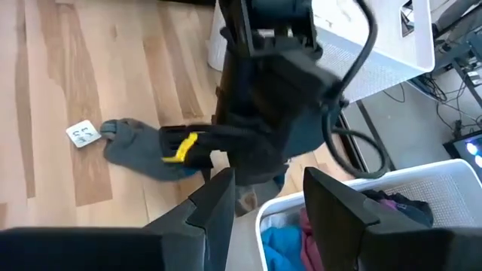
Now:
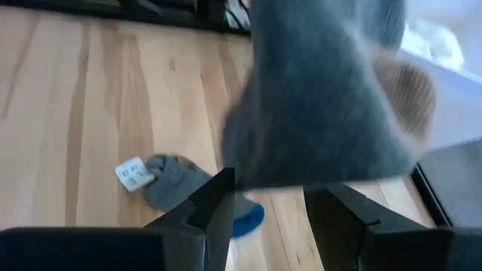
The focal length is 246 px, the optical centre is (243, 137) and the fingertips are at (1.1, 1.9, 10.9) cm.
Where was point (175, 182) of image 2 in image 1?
[128, 141]
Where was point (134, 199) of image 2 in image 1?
[85, 155]
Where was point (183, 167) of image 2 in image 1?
[133, 128]
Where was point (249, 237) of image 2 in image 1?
[189, 178]
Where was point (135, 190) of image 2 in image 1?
[85, 146]
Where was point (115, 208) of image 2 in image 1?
[69, 164]
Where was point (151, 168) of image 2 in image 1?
[105, 132]
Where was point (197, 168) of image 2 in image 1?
[145, 126]
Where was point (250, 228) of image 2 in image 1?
[191, 171]
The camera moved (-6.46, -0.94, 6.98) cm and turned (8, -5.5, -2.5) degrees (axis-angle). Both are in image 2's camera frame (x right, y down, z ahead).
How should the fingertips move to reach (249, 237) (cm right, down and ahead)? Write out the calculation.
Same point in image 1: (189, 178)
Lens distortion: small
Without the rotation = (189, 178) rotated by (-8, 5.5, 2.5) degrees = (209, 211)
Parallax in x = 209 - 249 = -40 px
Pixels from centre = 209 - 243 = -34 px
Depth = (focal length * move right - pixels from centre * move ahead) / parallax = (246 * (-6.46) - (-34) * 6.98) / (-40) = (-1589.16 - (-237.32)) / (-40) = -1351.84 / (-40) = 33.8 cm
Right of the camera: about 0.9 cm
Down from the camera: about 13.9 cm
From the fingertips = (right, down, depth) - fingertips = (0.9, 13.9, 33.8) - (1.1, 1.9, 10.9) = (-0.2, 12.0, 22.9) cm
If I closed now, would that point be between the fingertips? no
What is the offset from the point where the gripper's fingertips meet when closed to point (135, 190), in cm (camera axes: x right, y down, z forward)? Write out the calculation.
Same point in image 1: (85, 146)
Lens distortion: small, but the parallax is too slight for a reliable depth
Depth: about 31.6 cm
Right of the camera: about -13.9 cm
Down from the camera: about 7.0 cm
From the fingertips = (right, down, depth) - fingertips = (-13.9, 7.0, 31.6) - (1.1, 1.9, 10.9) = (-15.0, 5.1, 20.7) cm
If I closed now, would that point be between the fingertips? no
